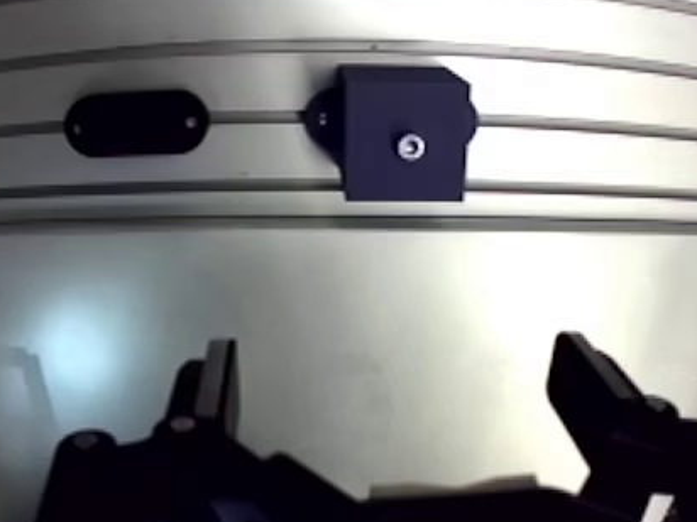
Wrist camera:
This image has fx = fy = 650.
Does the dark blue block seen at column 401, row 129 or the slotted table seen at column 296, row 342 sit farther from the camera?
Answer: The slotted table
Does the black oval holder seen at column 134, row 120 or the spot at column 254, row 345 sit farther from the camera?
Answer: The spot at column 254, row 345
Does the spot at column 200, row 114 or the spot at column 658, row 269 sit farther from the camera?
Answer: The spot at column 658, row 269
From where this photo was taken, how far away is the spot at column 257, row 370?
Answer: About 520 mm
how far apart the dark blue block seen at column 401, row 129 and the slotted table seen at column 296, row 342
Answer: About 206 mm
